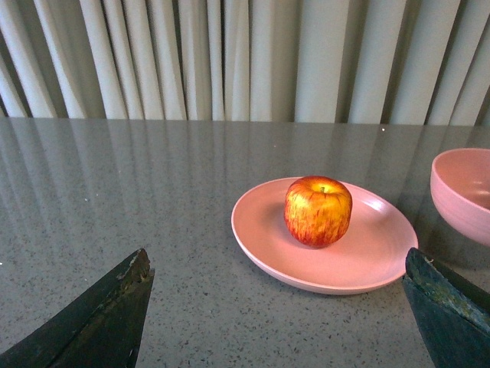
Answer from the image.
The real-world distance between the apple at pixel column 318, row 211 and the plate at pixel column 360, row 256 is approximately 3 inches.
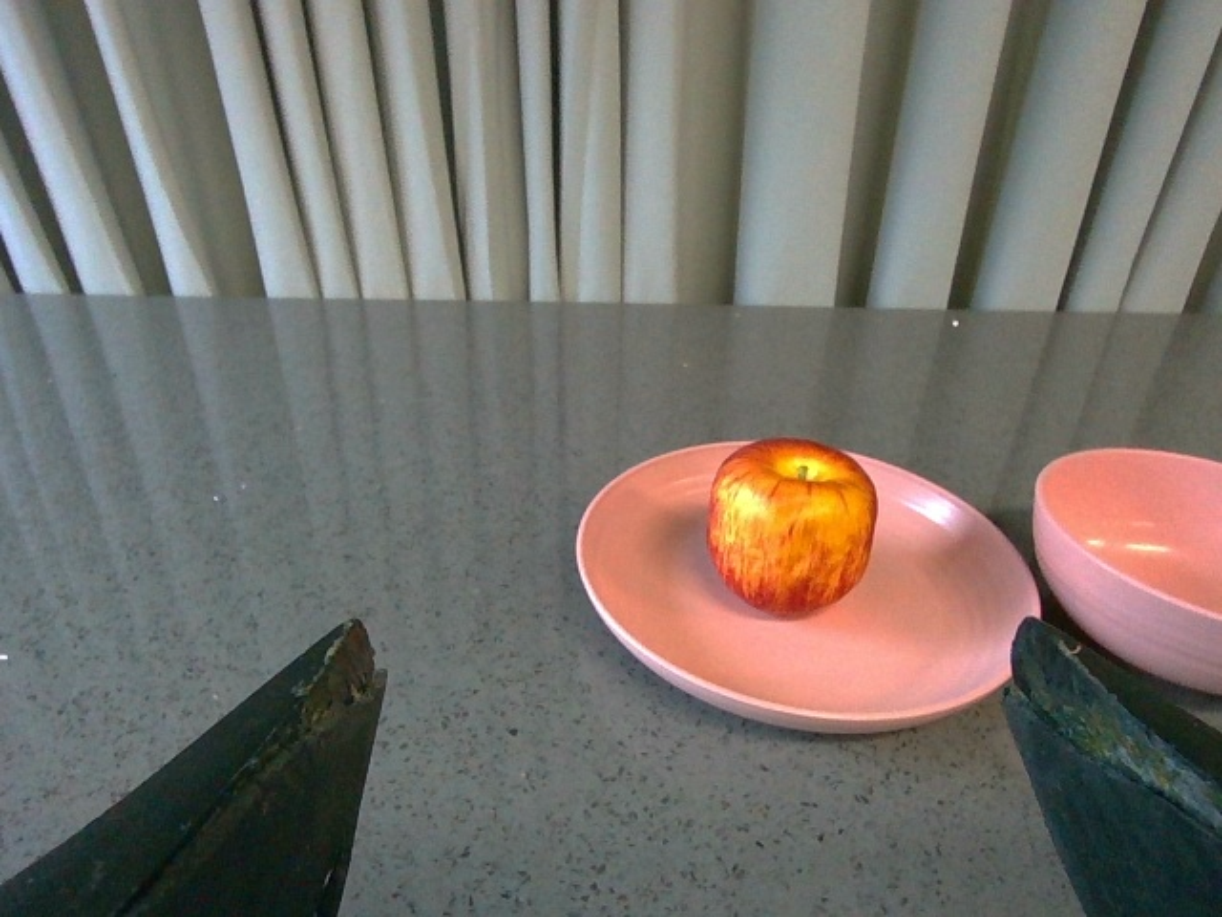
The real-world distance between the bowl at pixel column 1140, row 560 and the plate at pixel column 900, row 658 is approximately 6 inches.
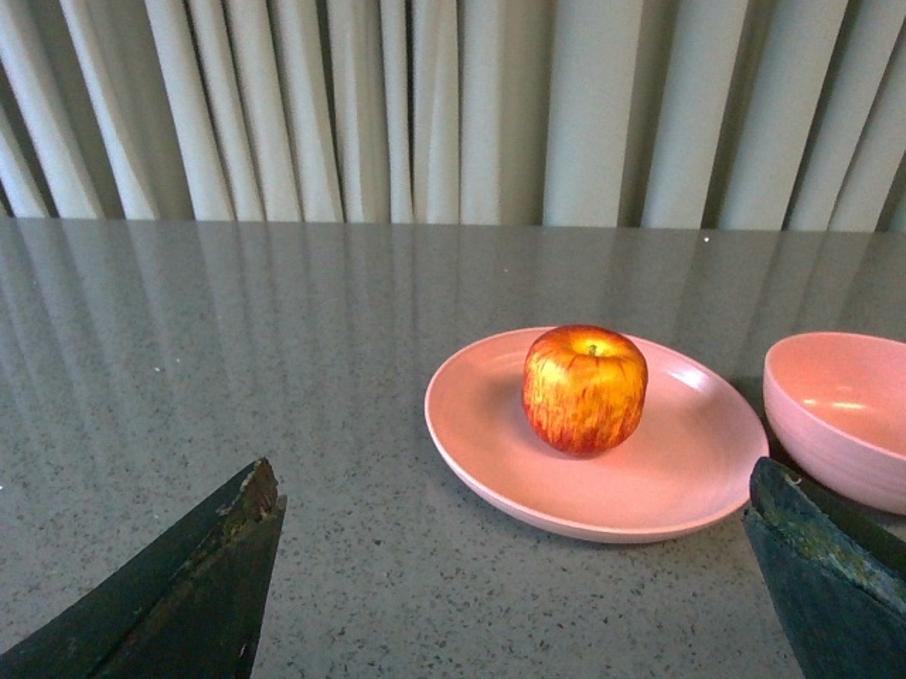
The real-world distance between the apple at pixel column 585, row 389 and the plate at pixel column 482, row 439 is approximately 3 inches.
